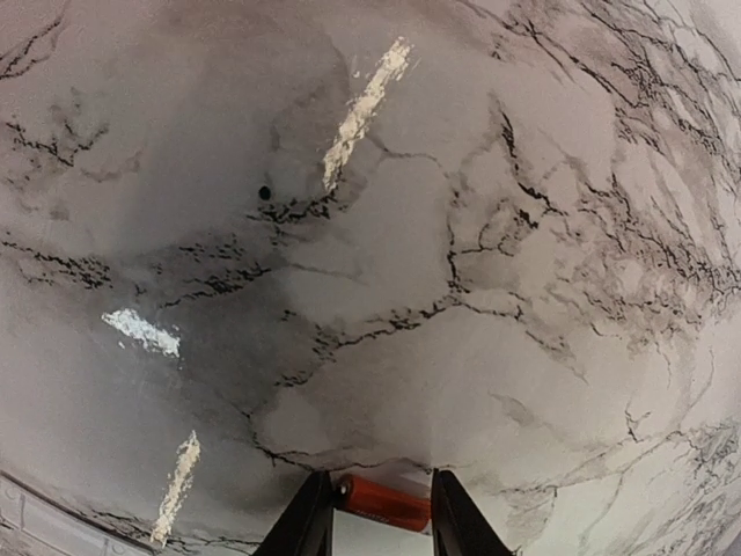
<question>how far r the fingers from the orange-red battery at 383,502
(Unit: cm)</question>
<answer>0.7 cm from the fingertips.</answer>
